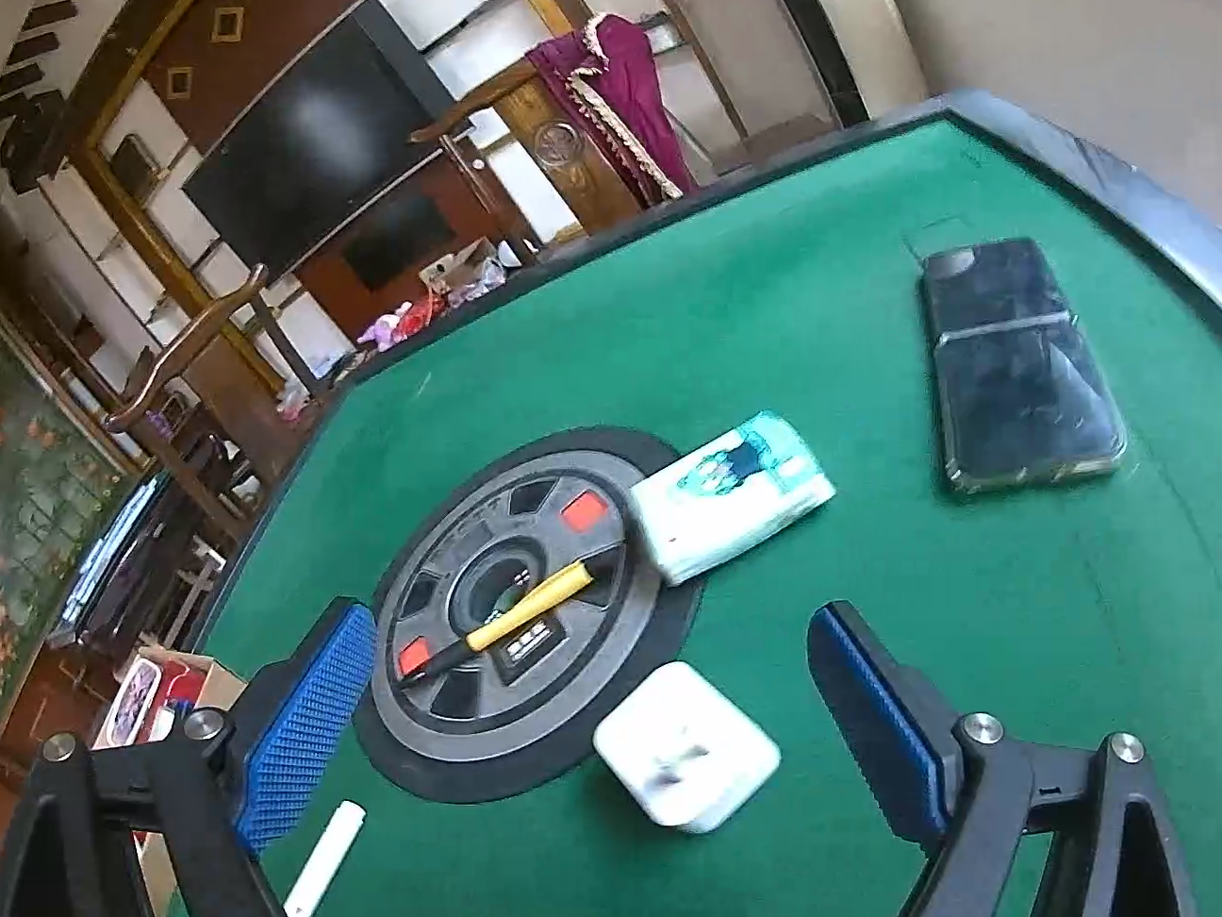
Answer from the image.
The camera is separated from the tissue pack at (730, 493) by 24.1 centimeters.
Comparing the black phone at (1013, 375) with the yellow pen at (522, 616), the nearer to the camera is the black phone.
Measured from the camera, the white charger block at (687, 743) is 16.6 centimeters away.
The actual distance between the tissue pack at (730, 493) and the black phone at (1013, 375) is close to 14.4 centimeters.
